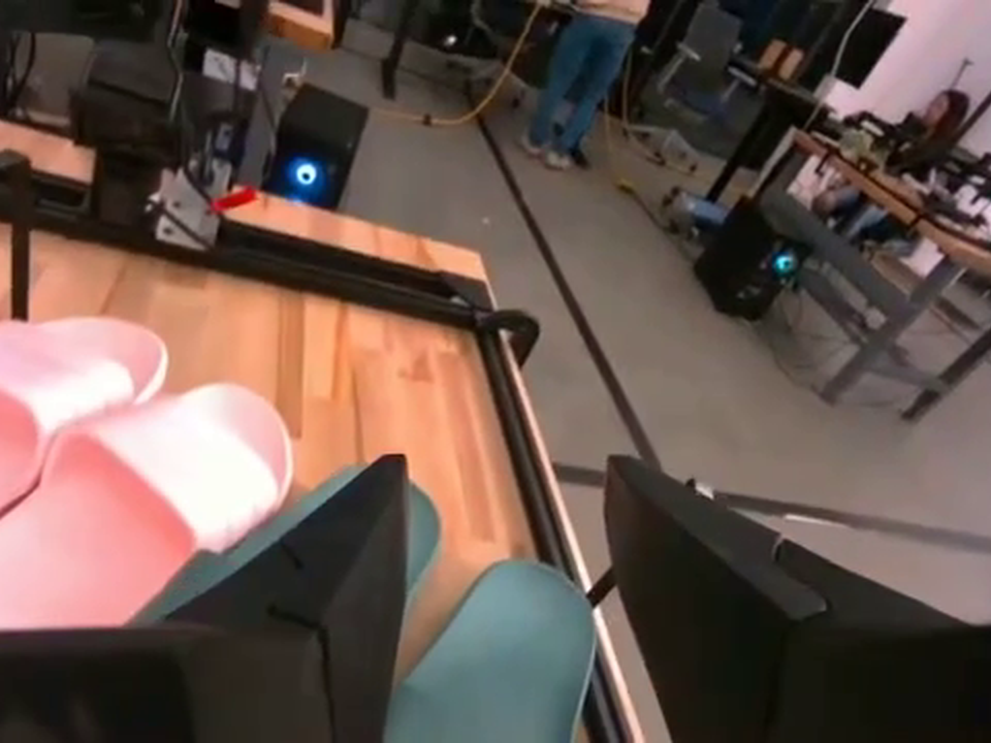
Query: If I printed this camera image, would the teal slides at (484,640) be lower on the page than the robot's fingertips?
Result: Yes.
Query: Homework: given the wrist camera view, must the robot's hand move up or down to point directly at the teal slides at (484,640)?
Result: To aim directly at the teal slides at (484,640), the end effector must shift, in its own camera frame, down.
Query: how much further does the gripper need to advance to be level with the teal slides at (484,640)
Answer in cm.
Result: In the gripper's forward direction, the gap from the tips to the teal slides at (484,640) measures 18.8 centimeters.
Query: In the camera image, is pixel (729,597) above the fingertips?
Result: No.
